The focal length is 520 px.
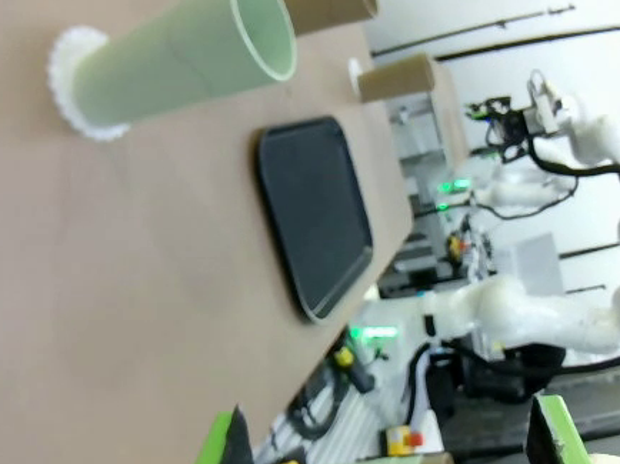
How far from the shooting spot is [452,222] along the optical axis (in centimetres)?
262.2

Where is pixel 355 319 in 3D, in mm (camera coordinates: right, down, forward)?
(106, 207, 1223)

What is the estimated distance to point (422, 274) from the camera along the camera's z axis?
8.911 ft

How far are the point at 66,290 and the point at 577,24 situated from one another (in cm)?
425.9

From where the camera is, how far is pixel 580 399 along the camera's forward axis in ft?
12.499

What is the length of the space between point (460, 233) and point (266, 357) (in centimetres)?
229.3

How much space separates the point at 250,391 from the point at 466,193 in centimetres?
236.0

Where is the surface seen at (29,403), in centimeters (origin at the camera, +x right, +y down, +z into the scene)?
(-18.2, 10.8, 28.9)

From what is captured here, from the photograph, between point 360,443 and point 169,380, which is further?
point 360,443

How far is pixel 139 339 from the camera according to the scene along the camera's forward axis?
1.298 ft

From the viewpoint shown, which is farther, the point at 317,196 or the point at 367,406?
the point at 367,406

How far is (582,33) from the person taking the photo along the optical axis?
3.548 m

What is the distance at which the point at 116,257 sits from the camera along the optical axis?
39.2 cm

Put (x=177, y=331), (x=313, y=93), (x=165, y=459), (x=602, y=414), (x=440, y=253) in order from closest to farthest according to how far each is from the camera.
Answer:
(x=165, y=459)
(x=177, y=331)
(x=313, y=93)
(x=440, y=253)
(x=602, y=414)

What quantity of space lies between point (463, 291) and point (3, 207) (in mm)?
1039

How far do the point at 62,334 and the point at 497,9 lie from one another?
406.0 centimetres

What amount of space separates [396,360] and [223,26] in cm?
102.5

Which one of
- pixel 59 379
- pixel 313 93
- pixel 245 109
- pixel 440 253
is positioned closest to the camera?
pixel 59 379

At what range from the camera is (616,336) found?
1003 mm

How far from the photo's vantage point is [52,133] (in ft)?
1.148

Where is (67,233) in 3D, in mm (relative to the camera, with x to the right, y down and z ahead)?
(-176, 1, 350)

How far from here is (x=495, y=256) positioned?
2864 mm
